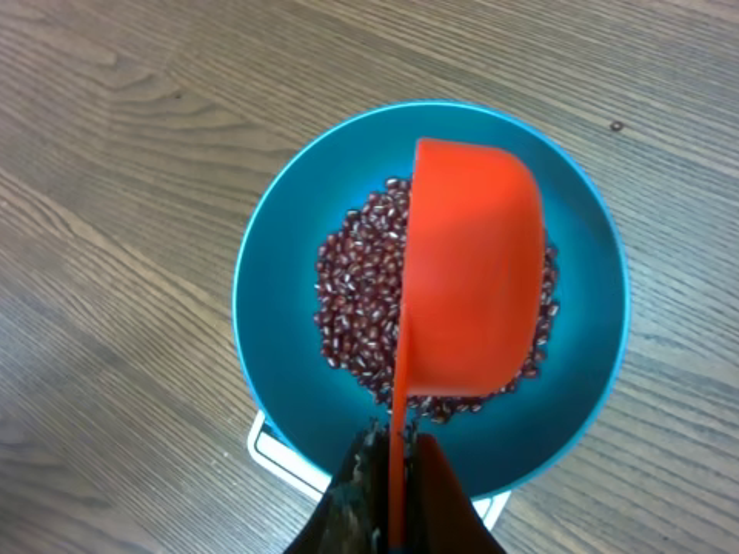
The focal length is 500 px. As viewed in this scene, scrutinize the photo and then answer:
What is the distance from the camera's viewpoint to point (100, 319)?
1.242 ft

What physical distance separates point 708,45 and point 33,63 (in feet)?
1.60

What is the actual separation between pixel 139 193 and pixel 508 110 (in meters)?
0.27

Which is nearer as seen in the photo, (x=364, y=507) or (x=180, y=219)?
(x=364, y=507)

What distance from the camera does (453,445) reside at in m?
0.24

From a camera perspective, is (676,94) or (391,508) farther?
(676,94)

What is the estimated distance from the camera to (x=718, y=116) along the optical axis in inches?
10.33

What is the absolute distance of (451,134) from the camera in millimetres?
222

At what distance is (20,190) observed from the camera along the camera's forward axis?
412 mm

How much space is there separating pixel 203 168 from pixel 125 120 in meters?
0.08

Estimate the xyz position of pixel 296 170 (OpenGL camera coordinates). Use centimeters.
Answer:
(-3.2, 4.8, -22.8)

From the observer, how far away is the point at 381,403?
0.26 m

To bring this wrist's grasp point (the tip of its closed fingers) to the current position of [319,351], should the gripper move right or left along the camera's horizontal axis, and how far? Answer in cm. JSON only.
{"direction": "left", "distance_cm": 3.3}

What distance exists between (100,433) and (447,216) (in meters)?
0.36

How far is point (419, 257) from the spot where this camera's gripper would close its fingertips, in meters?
0.04

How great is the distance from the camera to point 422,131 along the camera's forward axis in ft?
0.74

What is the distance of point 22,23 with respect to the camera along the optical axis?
426mm

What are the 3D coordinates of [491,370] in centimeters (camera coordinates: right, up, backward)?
(2.5, -1.9, -10.0)

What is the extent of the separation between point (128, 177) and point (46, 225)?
0.08 m

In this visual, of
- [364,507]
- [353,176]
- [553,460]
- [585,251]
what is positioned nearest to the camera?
[364,507]

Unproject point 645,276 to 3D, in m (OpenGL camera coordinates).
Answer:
(0.155, 0.000, -0.268)

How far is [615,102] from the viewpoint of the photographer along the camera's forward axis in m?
0.28

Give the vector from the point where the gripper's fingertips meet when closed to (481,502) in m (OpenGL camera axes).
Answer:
(0.054, -0.088, -0.172)

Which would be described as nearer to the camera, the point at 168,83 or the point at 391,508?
the point at 391,508

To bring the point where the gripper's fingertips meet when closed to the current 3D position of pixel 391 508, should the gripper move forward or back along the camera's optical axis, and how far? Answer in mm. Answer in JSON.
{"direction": "back", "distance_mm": 22}

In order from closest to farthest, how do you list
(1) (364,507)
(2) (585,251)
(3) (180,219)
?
(1) (364,507) < (2) (585,251) < (3) (180,219)

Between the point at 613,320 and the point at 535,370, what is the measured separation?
62 millimetres
